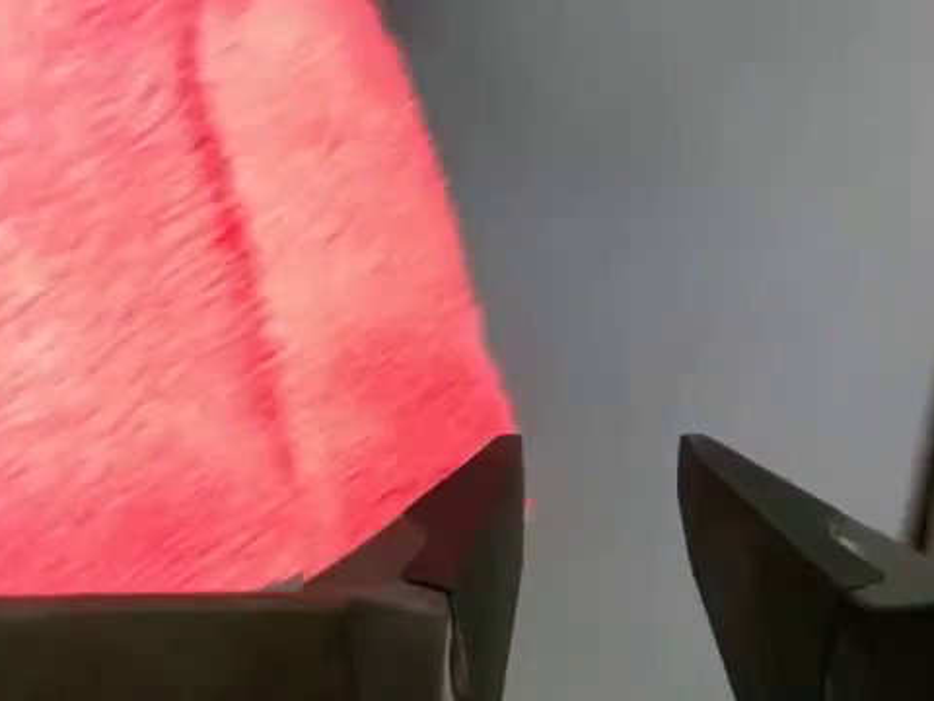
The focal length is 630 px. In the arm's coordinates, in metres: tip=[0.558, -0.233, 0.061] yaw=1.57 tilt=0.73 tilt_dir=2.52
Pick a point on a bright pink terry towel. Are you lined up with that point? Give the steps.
Bright pink terry towel: at (207, 378)
Where the gripper would land if lowered straight down: (499, 474)
Offset right in the picture ≈ -0.063 m
Offset up in the picture ≈ 0.017 m
Picture right, in the arm's axes = (cos(yaw), sin(yaw)) = (cos(1.57), sin(1.57)) = (0.001, 1.000)
Picture up, in the arm's axes = (-sin(yaw), cos(yaw)) = (-1.000, 0.001)
Move = offset right · picture right + offset up · picture up = -0.063 · (0.001, 1.000) + 0.017 · (-1.000, 0.001) = (-0.017, -0.063) m
Target = tip + move = (0.558, -0.233) + (-0.017, -0.063) = (0.541, -0.296) m
Distance to move = √((-0.017)² + (-0.063)²) = 0.065 m
Lined up (within 0.02 m)? 0.065 ≥ 0.02, so no
